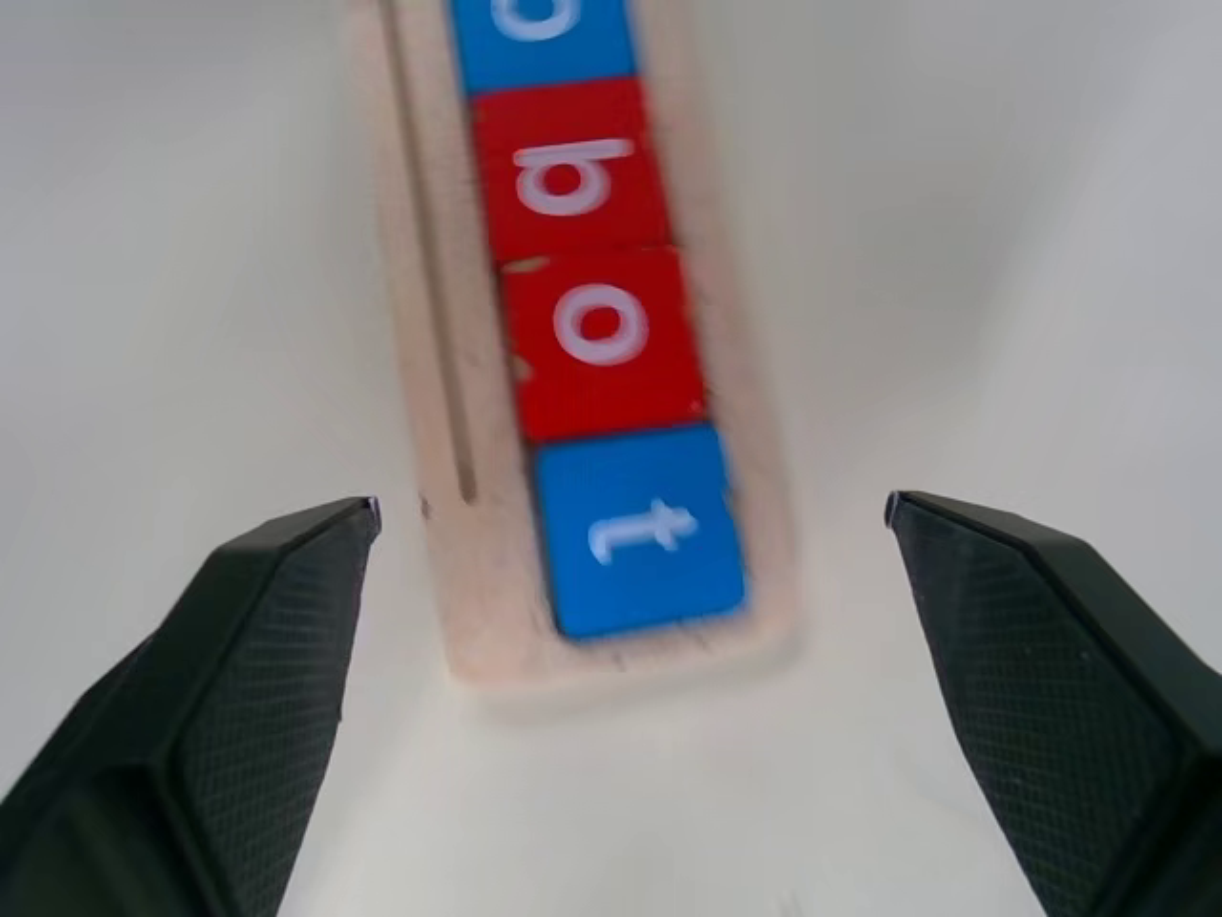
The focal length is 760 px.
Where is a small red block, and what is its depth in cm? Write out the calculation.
Position in the image: (600, 333)
Opposite edges: (592, 255), (616, 433)
Apparent size = √((616 − 592)² + (433 − 255)²) = 180 px
Real size ≈ 3.1 cm
Distance = focal length × real size ÷ apparent size = 760 × 3.1 ÷ 180 = 13.1 cm
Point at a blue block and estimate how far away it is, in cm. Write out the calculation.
Position in the image: (638, 526)
Opposite edges: (626, 437), (654, 626)
Apparent size = √((654 − 626)² + (626 − 437)²) = 191 px
Real size ≈ 3.2 cm
Distance = focal length × real size ÷ apparent size = 760 × 3.2 ÷ 191 = 12.7 cm
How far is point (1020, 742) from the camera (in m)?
0.07
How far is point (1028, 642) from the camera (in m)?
0.07
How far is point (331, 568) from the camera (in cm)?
8.6
